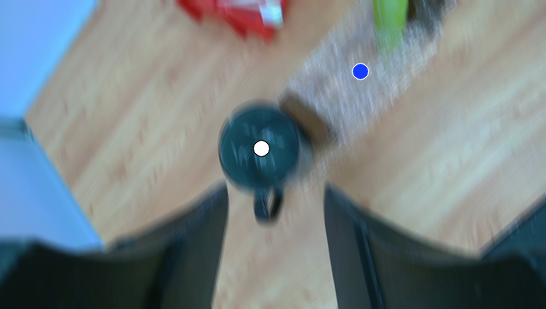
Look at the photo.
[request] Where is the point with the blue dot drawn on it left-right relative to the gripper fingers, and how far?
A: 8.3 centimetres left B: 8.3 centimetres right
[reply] B
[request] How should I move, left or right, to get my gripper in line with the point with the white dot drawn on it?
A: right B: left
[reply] B
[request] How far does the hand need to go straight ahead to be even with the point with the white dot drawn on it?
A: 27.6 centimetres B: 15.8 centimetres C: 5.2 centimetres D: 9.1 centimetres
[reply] B
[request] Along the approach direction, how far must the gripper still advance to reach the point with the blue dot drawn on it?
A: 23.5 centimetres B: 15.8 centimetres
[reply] B
